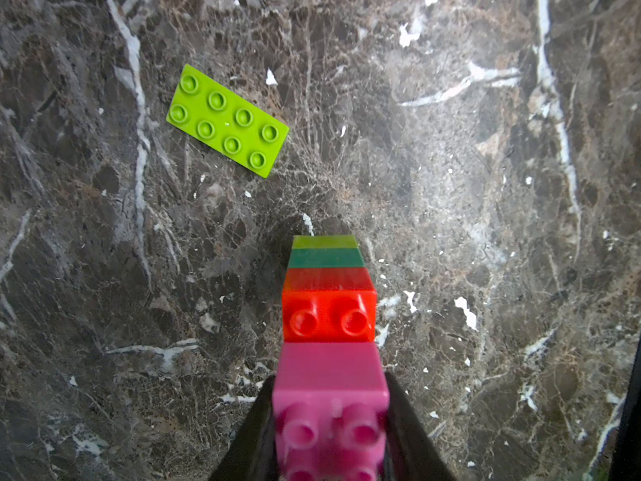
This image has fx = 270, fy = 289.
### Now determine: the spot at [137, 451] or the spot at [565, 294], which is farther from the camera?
The spot at [137, 451].

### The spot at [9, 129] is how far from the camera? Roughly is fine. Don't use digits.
One hundred sixty-three millimetres.

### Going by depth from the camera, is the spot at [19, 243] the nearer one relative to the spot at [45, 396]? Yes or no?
Yes.

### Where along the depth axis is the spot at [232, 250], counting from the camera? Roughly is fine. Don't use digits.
One hundred eighty-seven millimetres.

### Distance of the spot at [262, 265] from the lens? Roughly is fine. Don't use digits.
One hundred ninety-one millimetres.

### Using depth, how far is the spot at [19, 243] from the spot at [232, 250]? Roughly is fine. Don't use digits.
One hundred forty-three millimetres.

